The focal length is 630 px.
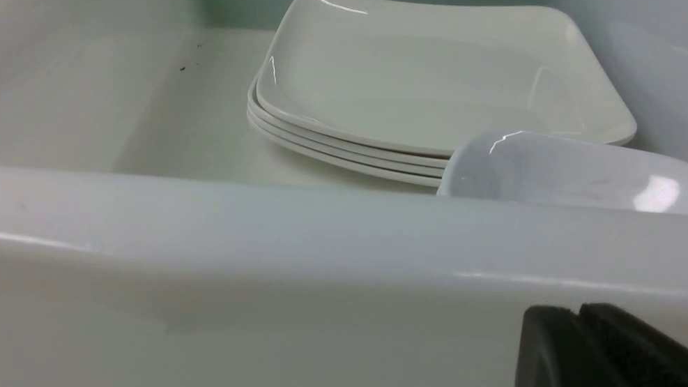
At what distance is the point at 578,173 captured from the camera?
31.8 centimetres

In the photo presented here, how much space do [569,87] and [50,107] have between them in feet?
1.101

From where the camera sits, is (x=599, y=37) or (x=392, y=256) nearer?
(x=392, y=256)

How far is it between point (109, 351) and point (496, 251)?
0.098 metres

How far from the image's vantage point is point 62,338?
15.5cm

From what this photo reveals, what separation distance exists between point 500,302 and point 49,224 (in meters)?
0.096

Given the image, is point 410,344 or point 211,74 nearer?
point 410,344

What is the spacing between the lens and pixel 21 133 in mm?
305

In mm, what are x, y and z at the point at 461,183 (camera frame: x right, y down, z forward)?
(56, -5, 301)

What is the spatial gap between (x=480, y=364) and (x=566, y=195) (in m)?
0.196

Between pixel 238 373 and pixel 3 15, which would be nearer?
pixel 238 373

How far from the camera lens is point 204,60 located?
529 millimetres

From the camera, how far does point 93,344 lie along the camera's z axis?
6.10 inches

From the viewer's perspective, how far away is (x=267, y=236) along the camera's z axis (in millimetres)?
134

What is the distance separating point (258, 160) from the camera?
0.420 metres

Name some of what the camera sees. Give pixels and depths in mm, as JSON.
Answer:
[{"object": "dishes", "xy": [576, 171], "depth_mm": 318}, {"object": "plates", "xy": [436, 72], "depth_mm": 466}]

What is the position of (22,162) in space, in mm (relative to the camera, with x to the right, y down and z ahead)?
(-157, -15, 306)

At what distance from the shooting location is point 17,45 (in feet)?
0.971
